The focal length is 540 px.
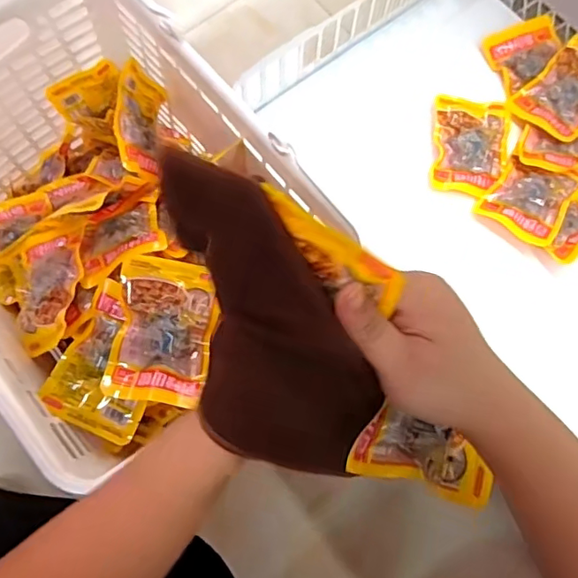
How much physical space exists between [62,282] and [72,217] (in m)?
0.068

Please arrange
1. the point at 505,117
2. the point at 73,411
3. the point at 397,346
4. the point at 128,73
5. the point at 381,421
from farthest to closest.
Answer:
the point at 505,117
the point at 128,73
the point at 73,411
the point at 381,421
the point at 397,346

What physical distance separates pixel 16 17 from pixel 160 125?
0.171m

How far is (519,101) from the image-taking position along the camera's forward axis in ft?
1.987

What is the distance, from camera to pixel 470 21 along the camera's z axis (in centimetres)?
63.8

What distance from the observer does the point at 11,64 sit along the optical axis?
0.547 metres

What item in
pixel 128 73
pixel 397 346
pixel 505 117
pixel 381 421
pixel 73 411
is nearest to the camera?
pixel 397 346

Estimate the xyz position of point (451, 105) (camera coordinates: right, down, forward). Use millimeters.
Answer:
(179, -202, 594)

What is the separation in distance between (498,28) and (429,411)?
1.806ft

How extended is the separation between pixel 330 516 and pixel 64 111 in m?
0.548

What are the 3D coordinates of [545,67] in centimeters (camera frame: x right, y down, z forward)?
(28.7, -24.7, 60.2)

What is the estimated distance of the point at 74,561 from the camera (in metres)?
0.288

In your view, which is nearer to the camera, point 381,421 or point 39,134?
point 381,421

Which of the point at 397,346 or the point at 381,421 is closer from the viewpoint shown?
the point at 397,346

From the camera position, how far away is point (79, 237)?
1.617 ft

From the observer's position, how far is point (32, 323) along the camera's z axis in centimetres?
47.6

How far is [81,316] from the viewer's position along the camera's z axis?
46.6 centimetres

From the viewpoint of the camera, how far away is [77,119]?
2.072 ft

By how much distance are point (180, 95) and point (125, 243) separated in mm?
191

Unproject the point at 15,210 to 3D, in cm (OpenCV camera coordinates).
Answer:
(-28.3, -8.1, 55.8)

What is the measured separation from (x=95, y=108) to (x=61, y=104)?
0.123 feet

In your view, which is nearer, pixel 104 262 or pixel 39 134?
pixel 104 262

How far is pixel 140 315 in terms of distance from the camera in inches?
17.34
